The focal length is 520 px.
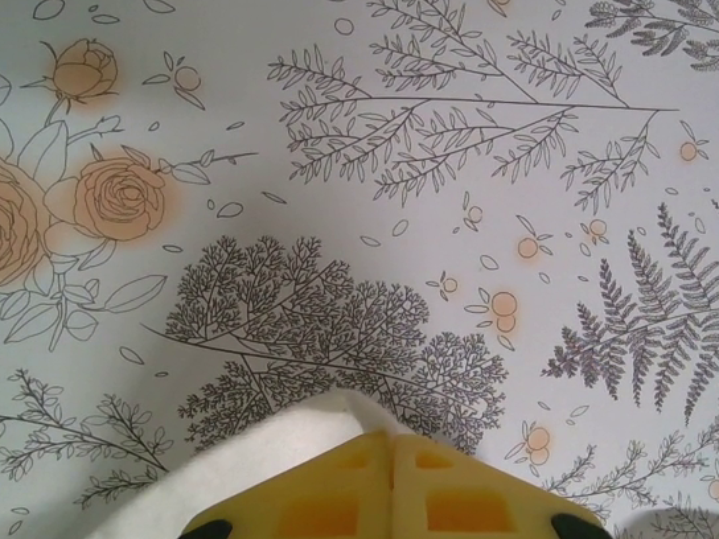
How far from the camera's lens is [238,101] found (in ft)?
0.565

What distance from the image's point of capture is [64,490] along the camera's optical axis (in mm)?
169

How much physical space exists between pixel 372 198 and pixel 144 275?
81mm

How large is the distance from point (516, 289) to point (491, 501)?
0.142 metres

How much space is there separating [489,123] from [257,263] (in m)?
0.101

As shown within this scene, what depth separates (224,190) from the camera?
17.3 cm

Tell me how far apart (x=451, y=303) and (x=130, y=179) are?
0.392 ft

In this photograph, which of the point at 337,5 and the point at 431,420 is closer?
the point at 337,5

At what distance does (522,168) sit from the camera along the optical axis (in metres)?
0.198

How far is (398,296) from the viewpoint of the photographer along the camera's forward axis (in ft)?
0.626

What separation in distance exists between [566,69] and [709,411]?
0.556 ft

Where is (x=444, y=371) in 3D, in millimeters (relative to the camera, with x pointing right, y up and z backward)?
(33, -39, -197)

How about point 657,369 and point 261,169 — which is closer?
point 261,169

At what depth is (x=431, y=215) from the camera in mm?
191

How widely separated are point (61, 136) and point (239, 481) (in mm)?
127

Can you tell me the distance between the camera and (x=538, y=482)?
21.1 centimetres

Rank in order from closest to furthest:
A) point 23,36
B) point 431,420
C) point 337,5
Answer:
point 23,36 → point 337,5 → point 431,420

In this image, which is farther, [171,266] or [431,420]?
[431,420]

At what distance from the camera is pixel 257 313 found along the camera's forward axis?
0.179m

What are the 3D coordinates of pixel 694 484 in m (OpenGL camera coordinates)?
(0.157, -0.101, -0.232)

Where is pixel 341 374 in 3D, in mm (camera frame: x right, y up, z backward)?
(-6, -38, -188)

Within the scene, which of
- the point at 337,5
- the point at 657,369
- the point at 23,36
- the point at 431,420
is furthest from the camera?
the point at 657,369

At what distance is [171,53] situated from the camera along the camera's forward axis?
0.166 metres
